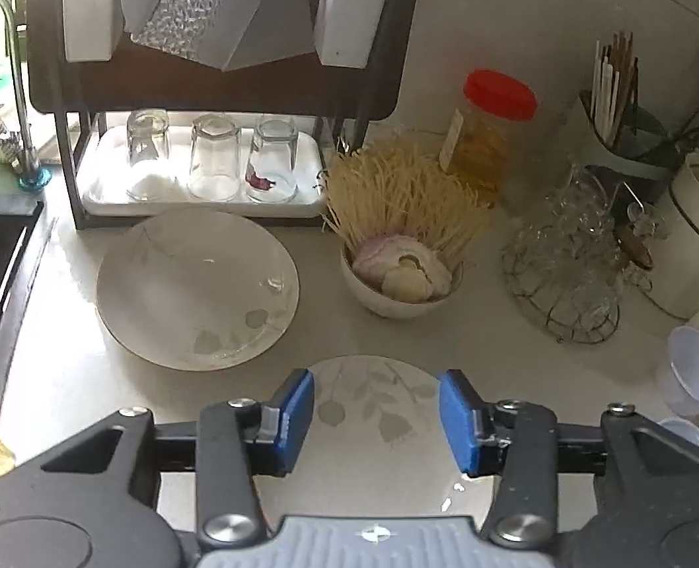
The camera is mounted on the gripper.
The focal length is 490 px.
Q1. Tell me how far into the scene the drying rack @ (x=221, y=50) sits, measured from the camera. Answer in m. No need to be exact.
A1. around 0.38 meters

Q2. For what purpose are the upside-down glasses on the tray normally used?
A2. They are normally used for drinking beverages.

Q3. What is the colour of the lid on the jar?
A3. Red

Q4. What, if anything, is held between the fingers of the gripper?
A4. Nothing is being held

